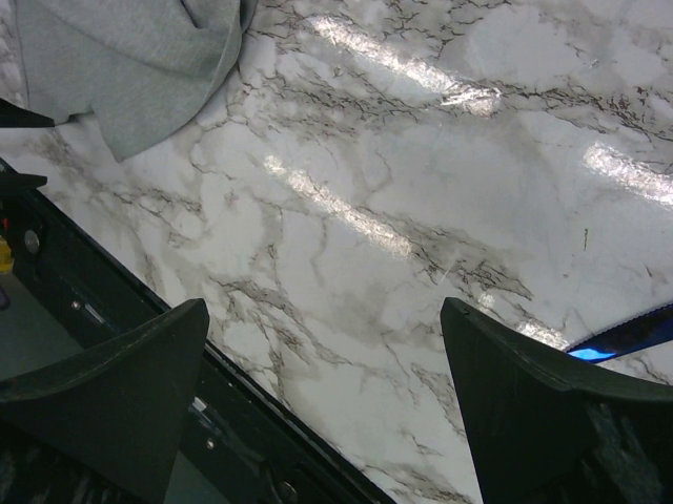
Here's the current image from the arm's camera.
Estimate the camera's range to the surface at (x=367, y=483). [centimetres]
34.9 cm
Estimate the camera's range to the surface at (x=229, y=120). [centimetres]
35.1 cm
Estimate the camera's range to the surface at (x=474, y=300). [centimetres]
28.3 cm
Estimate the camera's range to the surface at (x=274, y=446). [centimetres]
38.8 cm
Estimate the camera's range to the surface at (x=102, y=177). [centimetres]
43.9 cm
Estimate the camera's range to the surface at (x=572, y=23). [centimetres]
23.2 cm
